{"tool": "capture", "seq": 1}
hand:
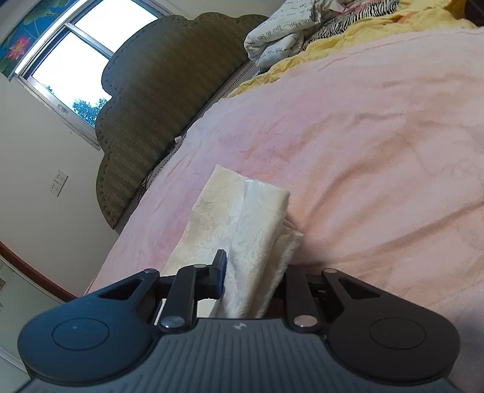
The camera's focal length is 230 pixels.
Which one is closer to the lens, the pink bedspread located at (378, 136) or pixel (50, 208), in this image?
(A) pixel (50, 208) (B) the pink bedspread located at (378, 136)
(B)

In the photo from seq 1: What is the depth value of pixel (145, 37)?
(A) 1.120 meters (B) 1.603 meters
(A)

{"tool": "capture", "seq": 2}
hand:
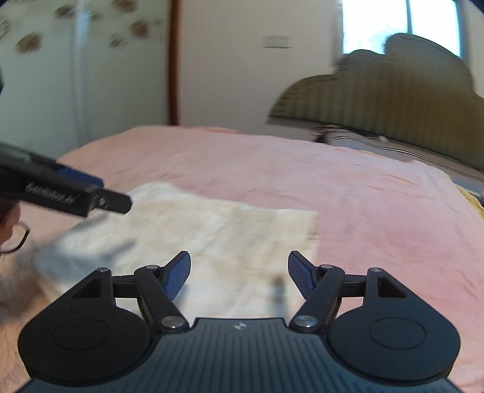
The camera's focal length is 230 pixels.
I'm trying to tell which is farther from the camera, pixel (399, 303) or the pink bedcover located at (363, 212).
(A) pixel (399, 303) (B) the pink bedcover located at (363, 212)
(B)

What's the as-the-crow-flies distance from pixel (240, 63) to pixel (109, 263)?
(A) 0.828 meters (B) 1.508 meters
(B)

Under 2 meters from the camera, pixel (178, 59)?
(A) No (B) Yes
(B)

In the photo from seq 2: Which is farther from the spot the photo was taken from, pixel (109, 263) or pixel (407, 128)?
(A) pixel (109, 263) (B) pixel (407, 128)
(B)

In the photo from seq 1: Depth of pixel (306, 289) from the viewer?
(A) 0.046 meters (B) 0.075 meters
(B)

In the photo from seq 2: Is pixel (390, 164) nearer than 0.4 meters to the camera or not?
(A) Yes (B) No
(B)

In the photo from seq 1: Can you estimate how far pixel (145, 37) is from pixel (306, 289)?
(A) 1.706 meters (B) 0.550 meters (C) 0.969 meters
(A)

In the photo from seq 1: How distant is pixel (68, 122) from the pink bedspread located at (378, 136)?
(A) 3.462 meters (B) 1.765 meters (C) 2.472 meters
(B)

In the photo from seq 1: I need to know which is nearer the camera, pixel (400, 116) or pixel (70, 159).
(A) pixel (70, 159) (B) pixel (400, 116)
(B)

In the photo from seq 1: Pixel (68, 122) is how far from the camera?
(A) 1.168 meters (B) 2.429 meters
(A)

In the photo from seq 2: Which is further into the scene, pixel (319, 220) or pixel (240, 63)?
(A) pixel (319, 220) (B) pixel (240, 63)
(B)

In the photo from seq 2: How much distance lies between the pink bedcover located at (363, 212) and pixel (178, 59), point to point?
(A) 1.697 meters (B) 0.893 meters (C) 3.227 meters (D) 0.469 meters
(A)

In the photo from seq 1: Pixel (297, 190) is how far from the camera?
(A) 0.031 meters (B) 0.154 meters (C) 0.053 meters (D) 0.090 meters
(B)

